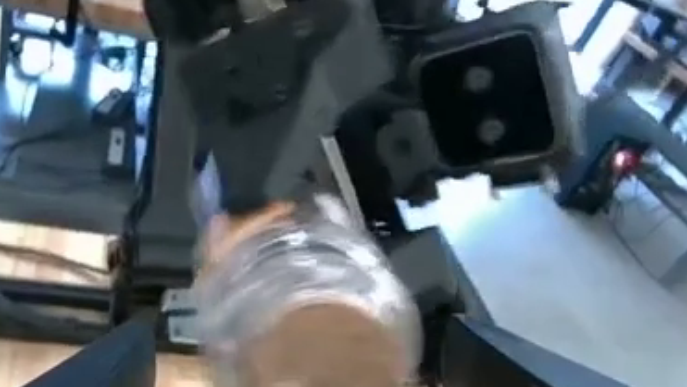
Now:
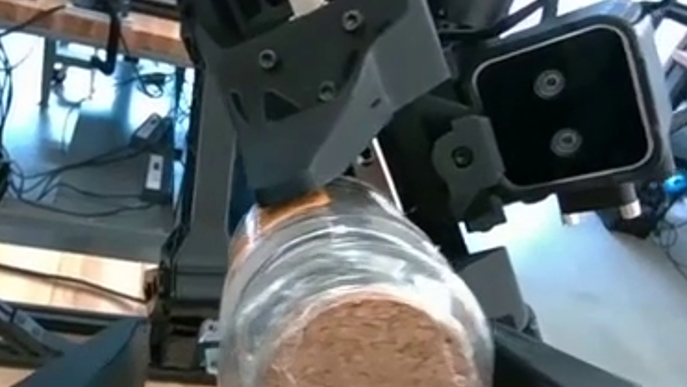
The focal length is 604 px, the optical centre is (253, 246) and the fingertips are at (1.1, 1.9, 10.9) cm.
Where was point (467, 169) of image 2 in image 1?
[405, 157]
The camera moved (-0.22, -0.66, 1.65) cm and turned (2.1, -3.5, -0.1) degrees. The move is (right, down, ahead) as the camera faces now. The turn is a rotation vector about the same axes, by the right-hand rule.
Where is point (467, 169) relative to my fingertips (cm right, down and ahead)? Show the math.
Same point in image 1: (405, 157)
Lens distortion: small
Without the rotation = (405, 157) rotated by (-2.1, 3.5, 0.1) degrees = (444, 178)
Parallax in x = 444 - 467 = -23 px
Pixels from centre = 444 - 253 = 191 px
Depth = (focal length · move right - pixels from centre · move ahead) / parallax = (604 · (-0.22) - 191 · 1.65) / (-23) = (-132.88 - 315.15) / (-23) = -448.03 / (-23) = 19.5 cm
Right of the camera = (x - centre x) · depth / focal length = (467 - 253) · 19.5 / 604 = 6.9 cm
Down from the camera = (y - centre y) · depth / focal length = (169 - 246) · 19.5 / 604 = -2.5 cm
From the fingertips = (right, down, depth) - fingertips = (6.9, -2.5, 19.5) - (1.1, 1.9, 10.9) = (5.8, -4.4, 8.6) cm
Between the fingers? no
